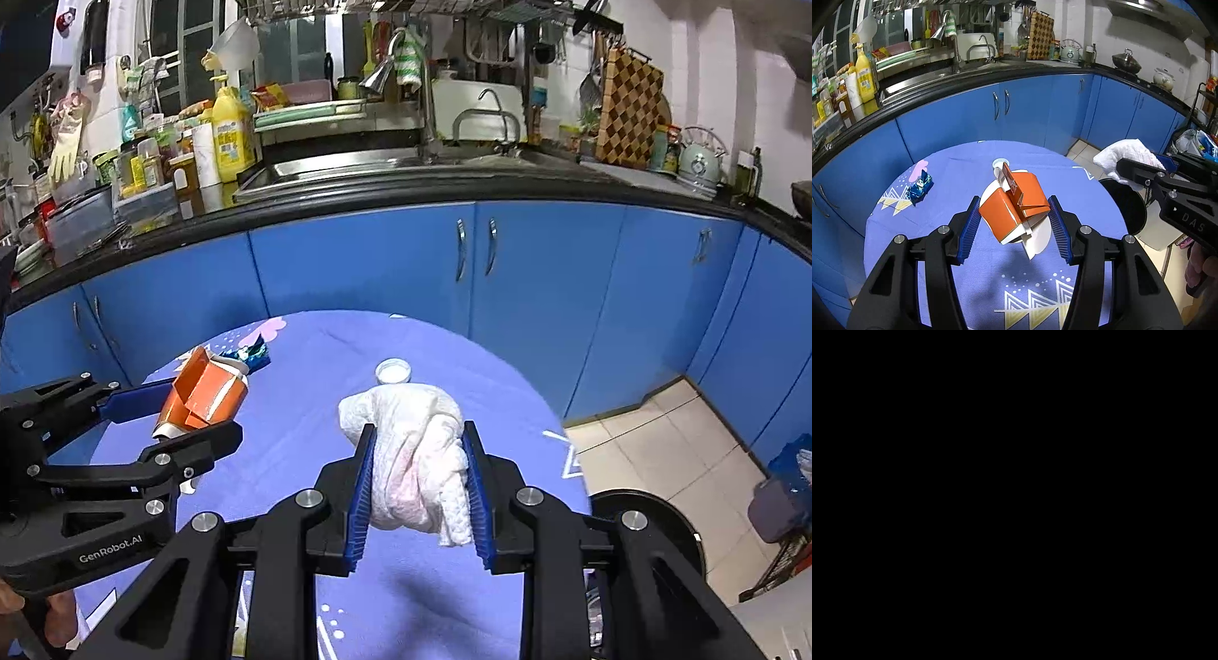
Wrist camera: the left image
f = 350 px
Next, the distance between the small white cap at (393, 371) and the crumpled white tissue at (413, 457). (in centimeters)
31 cm.
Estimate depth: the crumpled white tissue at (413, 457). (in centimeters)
10 cm.
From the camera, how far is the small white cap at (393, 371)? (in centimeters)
41 cm.
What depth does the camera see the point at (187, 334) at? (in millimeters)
550 mm.
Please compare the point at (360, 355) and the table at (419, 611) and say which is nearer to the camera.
The table at (419, 611).
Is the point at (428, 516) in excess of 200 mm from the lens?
No.
